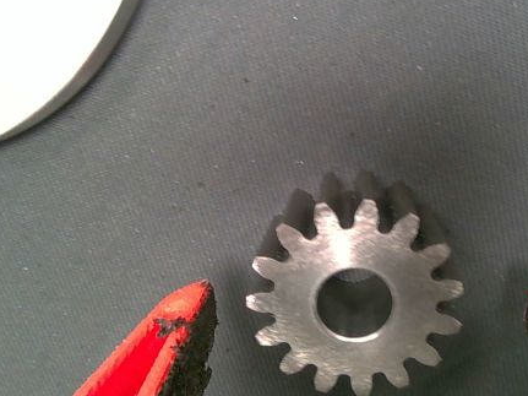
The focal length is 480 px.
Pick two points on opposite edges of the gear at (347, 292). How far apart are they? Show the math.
Physical size ≈ 4.2 cm
Endpoints: (287, 342), (434, 222)
Size in the image = sqrt((434 - 287)^2 + (342 - 222)^2) = 190 px
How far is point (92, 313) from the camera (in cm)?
12.2
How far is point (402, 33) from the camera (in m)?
0.102
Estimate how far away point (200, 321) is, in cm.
8.8
